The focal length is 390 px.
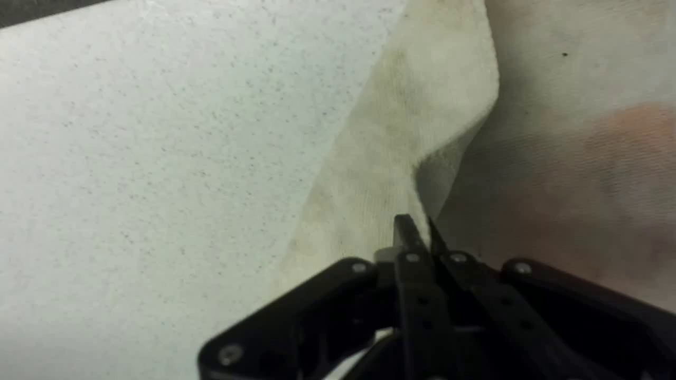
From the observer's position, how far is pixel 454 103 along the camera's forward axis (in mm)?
181

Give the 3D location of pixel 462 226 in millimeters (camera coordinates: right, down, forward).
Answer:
(76, 22, 240)

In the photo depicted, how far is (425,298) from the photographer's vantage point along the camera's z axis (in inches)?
3.87

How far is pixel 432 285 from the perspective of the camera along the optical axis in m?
0.105

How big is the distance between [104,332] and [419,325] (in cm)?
36.4

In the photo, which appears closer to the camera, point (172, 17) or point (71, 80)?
point (172, 17)

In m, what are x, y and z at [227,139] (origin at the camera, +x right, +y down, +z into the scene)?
(-0.076, -0.035, 0.262)

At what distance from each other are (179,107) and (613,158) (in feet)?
0.866

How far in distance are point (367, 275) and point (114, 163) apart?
25.3 cm

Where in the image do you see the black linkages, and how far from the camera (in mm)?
(306, 306), 101 mm

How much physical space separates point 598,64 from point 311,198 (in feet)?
0.579

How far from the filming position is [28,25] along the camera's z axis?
0.888 ft

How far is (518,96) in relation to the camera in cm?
20.9

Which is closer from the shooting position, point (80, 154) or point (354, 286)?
point (354, 286)

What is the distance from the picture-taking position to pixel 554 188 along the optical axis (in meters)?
0.219

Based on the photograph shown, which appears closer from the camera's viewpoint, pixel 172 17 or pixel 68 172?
pixel 172 17

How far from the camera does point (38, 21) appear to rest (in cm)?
26.8

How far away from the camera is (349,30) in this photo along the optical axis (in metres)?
0.221
